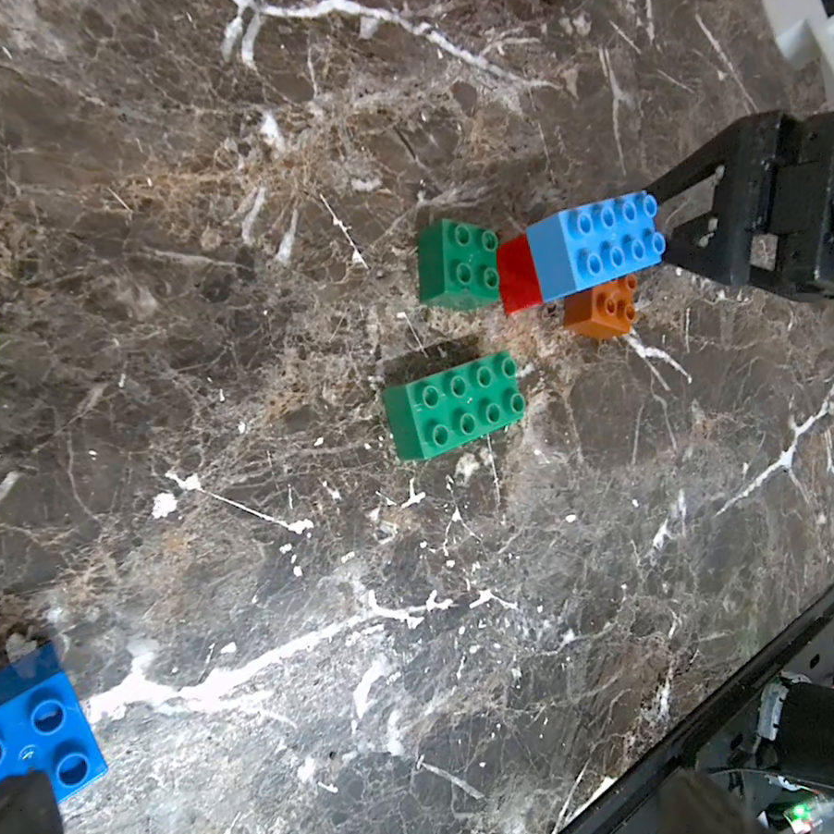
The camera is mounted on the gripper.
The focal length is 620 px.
the blue square at (597, 241) how wide -> About 3.2 cm.
Camera-to-blue square at (597, 241) range? -> About 27.1 cm.
